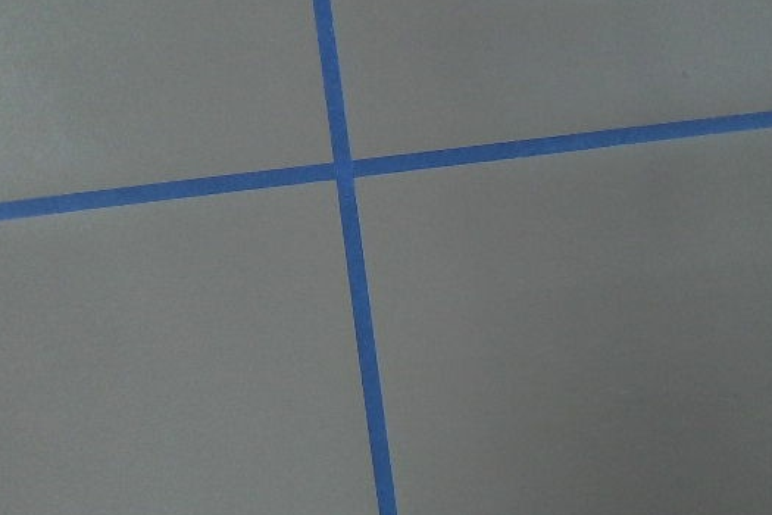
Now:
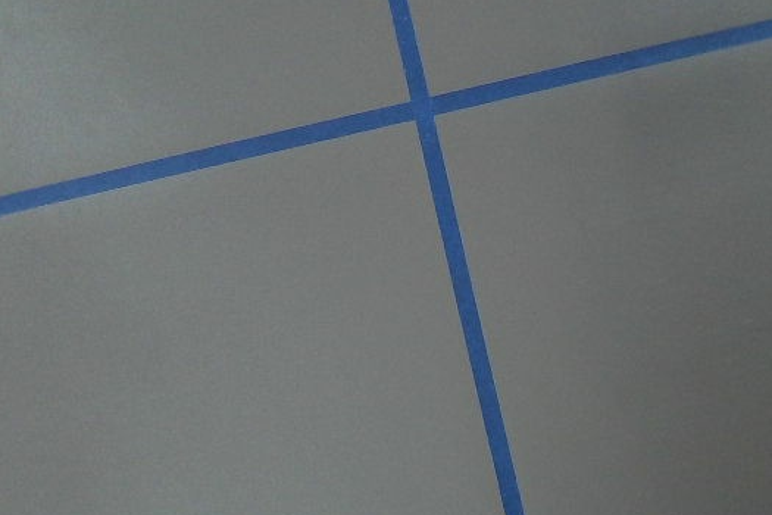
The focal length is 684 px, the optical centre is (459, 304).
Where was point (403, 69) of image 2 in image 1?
[330, 133]
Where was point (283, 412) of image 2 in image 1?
[181, 442]
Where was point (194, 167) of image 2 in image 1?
[122, 202]
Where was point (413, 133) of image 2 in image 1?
[333, 191]
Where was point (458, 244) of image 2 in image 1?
[364, 298]
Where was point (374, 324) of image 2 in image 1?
[278, 365]
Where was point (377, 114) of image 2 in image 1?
[301, 170]
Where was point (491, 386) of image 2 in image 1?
[384, 433]
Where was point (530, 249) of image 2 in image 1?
[431, 308]
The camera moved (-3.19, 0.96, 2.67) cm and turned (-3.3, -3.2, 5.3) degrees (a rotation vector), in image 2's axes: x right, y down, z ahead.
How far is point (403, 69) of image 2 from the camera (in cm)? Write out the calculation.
In image 1: (330, 133)
Lens distortion: small
With the camera's turn undone = (330, 133) rotated by (3.3, 3.2, -5.3) degrees = (350, 103)
Shift in x = 350 - 403 = -53 px
Pixels from centre = 350 - 459 = -109 px
Depth = (focal length * move right - pixels from centre * move ahead) / shift = (684 * (-3.19) - (-109) * 2.67) / (-53) = (-2181.96 - (-291.03)) / (-53) = -1890.93 / (-53) = 35.7 cm
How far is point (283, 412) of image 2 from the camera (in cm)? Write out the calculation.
In image 1: (181, 442)
Lens distortion: small
With the camera's turn undone = (181, 442) rotated by (3.3, 3.2, -5.3) degrees = (239, 422)
Shift in x = 239 - 283 = -44 px
Pixels from centre = 239 - 459 = -220 px
Depth = (focal length * move right - pixels from centre * move ahead) / shift = (684 * (-3.19) - (-220) * 2.67) / (-44) = (-2181.96 - (-587.4)) / (-44) = -1594.56 / (-44) = 36.2 cm
